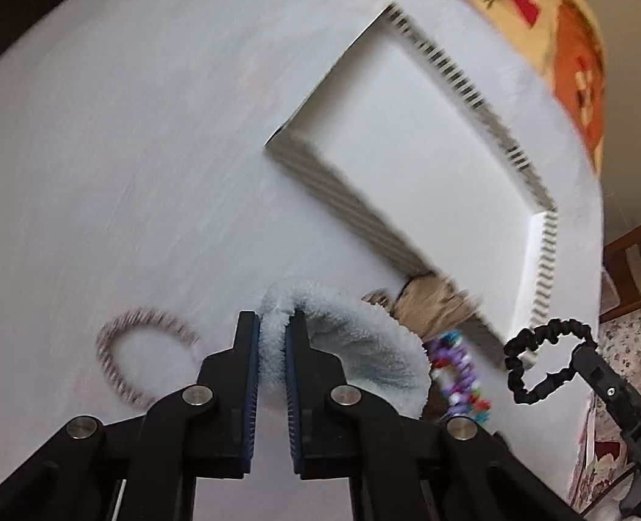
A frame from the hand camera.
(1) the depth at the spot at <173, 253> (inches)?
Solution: 7.9 inches.
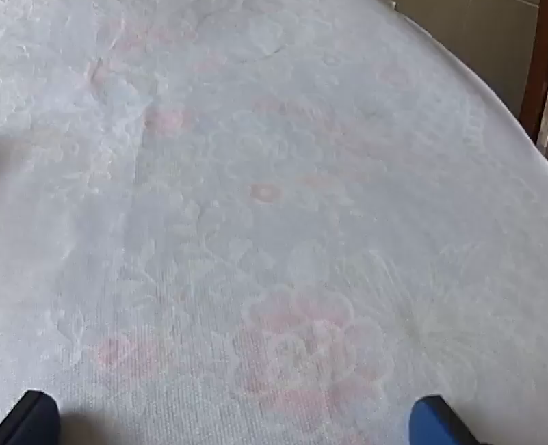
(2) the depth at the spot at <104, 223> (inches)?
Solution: 6.0 inches.
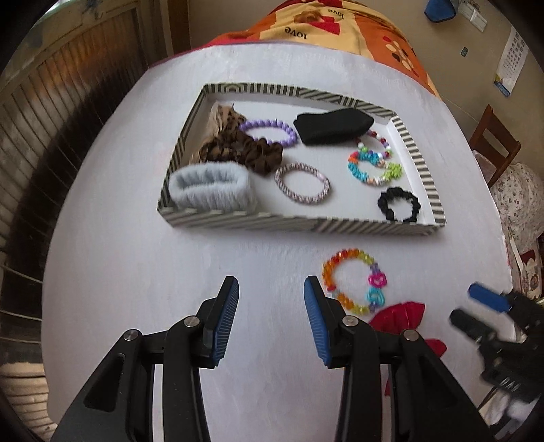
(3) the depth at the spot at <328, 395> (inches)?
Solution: 5.9 inches.
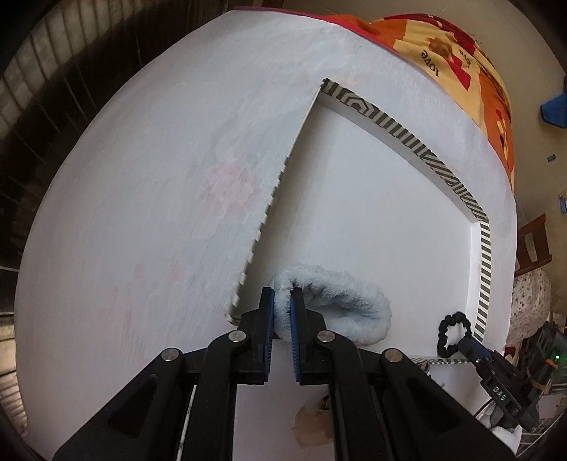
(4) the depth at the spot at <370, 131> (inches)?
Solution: 8.3 inches.
